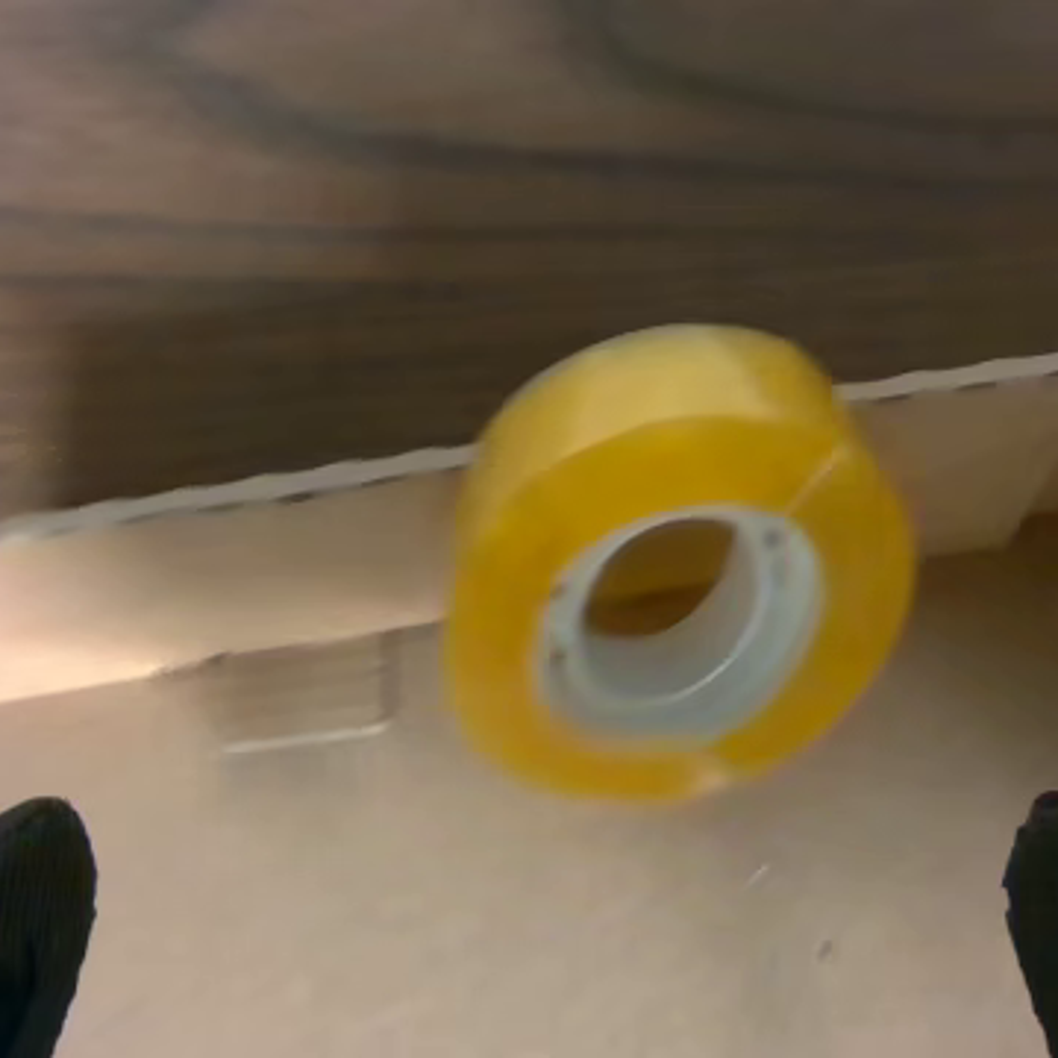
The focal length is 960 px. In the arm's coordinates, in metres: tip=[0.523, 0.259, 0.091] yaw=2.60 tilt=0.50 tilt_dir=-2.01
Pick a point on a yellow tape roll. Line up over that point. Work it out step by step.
Yellow tape roll: at (671, 486)
Going straight down, the gripper lands at: (550, 818)
Offset right in the picture ≈ 0.013 m
Offset up in the picture ≈ 0.038 m
Picture right, in the arm's axes = (cos(yaw), sin(yaw)) = (cos(2.60), sin(2.60)) = (-0.857, 0.516)
Picture up, in the arm's axes = (-sin(yaw), cos(yaw)) = (-0.516, -0.857)
Move = offset right · picture right + offset up · picture up = 0.013 · (-0.857, 0.516) + 0.038 · (-0.516, -0.857) = (-0.031, -0.026) m
Target = tip + move = (0.523, 0.259) + (-0.031, -0.026) = (0.492, 0.233) m
Length of the move = √((-0.031)² + (-0.026)²) = 0.040 m
Lined up before the move (within 0.02 m)? 0.040 ≥ 0.02, so no
